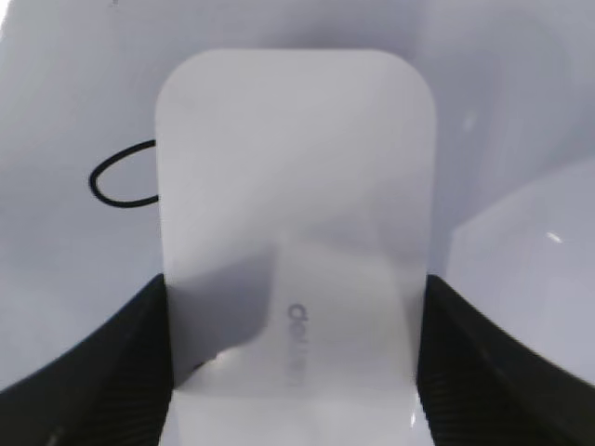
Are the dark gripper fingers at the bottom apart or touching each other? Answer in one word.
Apart
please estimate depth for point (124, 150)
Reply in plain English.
14.2 centimeters, roughly.
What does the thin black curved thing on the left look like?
It looks like a loop of thin cord or cable.
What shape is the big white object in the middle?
It is a long rectangle with rounded corners.
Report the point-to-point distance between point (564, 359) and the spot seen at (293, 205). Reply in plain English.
About 12.9 centimeters.
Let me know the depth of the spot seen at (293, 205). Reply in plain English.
Its depth is about 10.0 centimeters.
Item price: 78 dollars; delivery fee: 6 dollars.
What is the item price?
78 dollars
